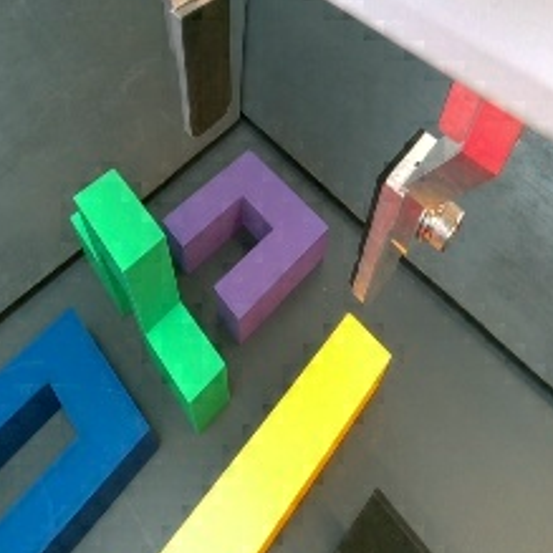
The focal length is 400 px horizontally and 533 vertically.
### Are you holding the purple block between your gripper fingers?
No, the purple block is resting on the grey surface.

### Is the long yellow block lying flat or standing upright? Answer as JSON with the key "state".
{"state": "lying flat"}

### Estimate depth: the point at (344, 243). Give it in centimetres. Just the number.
36

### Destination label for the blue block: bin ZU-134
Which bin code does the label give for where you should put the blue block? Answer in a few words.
Bin ZU-134

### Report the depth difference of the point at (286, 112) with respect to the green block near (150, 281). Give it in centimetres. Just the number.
16

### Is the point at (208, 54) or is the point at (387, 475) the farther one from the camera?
point at (387, 475)

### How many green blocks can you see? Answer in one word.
One

